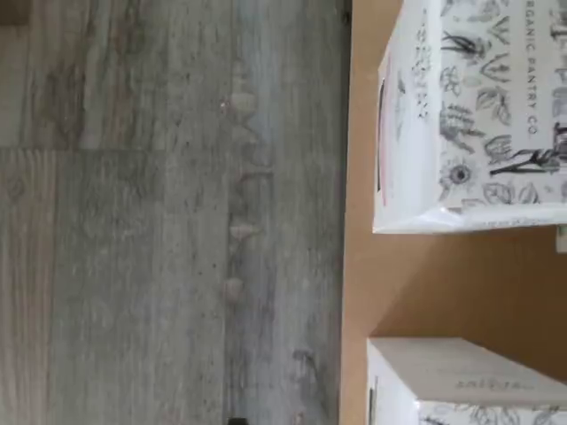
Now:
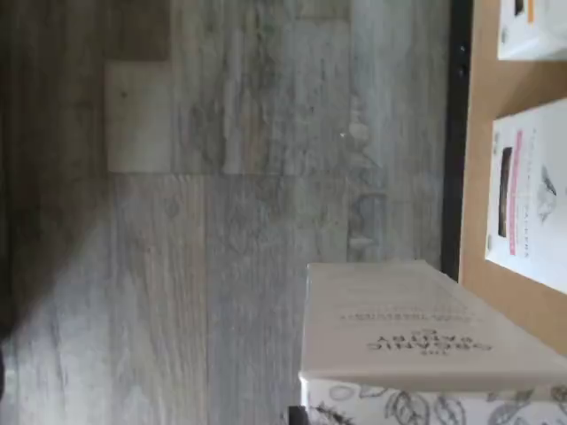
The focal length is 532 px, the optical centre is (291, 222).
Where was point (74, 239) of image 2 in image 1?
out of view
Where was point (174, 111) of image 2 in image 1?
[28, 77]
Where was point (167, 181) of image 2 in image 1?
[14, 157]
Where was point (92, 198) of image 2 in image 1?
out of view
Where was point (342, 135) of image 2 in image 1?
[222, 105]
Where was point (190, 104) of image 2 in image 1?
[46, 70]
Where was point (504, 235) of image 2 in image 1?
[380, 186]
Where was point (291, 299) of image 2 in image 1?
[156, 301]
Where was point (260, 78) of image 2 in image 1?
[129, 41]
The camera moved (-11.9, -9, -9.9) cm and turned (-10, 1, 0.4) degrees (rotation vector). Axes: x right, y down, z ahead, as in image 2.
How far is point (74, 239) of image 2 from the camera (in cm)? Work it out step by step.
In image 1: out of view, so can't triangulate
Depth: about 53.7 cm
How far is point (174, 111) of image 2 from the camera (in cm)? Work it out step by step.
In image 1: (28, 77)
Lens distortion: small
With the camera's turn undone = (28, 77) rotated by (10, -1, -0.4) degrees = (-3, -29)
Shift in x = -3 - 174 = -177 px
Pixels from centre = -3 - 291 = -294 px
Depth = (focal length * move right - pixels from centre * move ahead) / shift = (532 * (-11.9) - (-294) * (-9.9)) / (-177) = (-6330.8 - 2910.6) / (-177) = -9241.4 / (-177) = 52.2 cm
